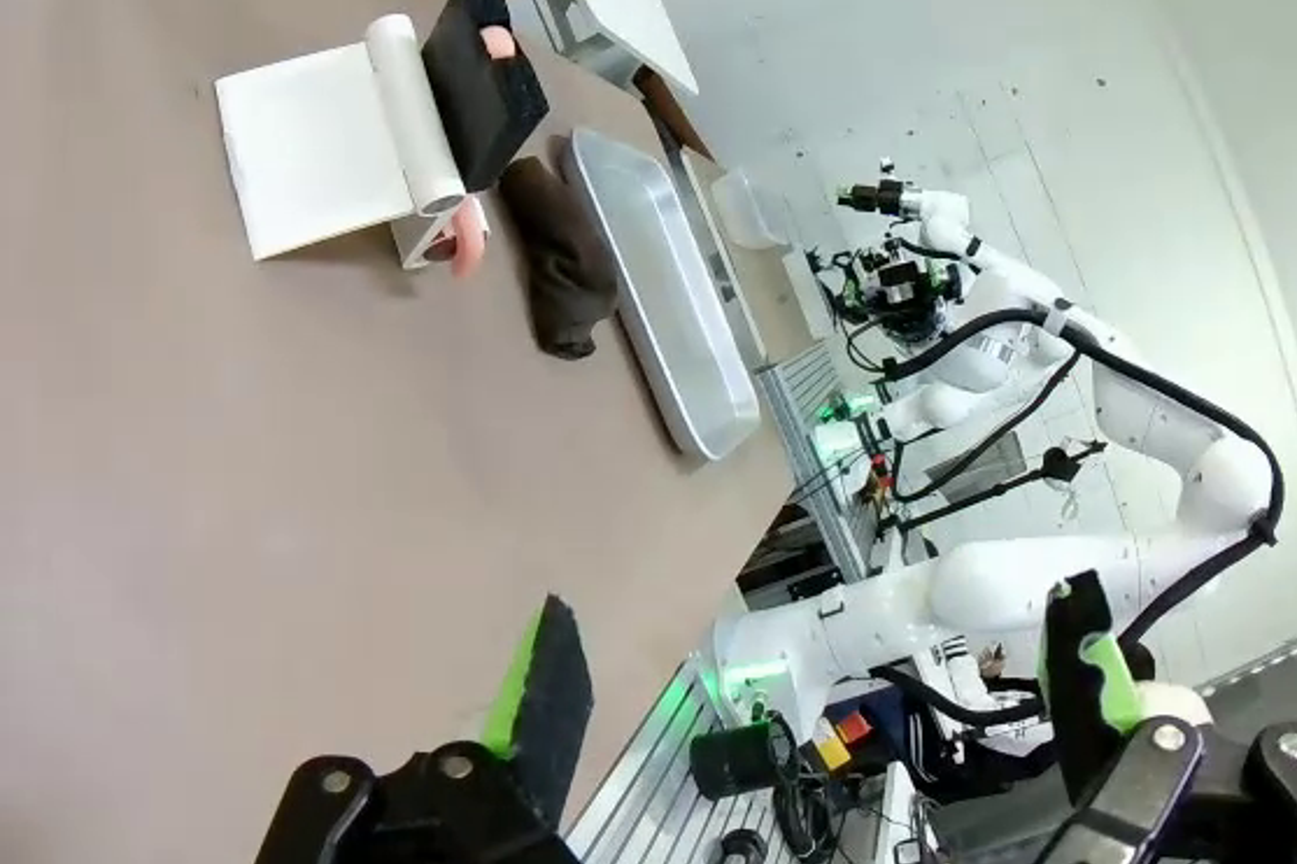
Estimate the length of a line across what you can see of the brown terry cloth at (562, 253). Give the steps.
Real size: about 16.5 cm
Endpoints: (539, 161), (588, 356)
Size in pixels = sqrt((588 - 539)^2 + (356 - 161)^2) = 201 px
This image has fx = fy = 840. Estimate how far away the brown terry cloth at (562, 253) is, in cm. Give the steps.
Depth = focal length * real size / size in pixels = 840 * 16.5 / 201 = 69.0 cm
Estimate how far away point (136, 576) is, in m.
0.255
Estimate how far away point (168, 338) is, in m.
0.308
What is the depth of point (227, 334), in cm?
34.0
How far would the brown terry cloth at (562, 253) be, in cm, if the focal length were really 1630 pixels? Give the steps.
Depth = focal length * real size / size in pixels = 1630 * 16.5 / 201 = 133.8 cm
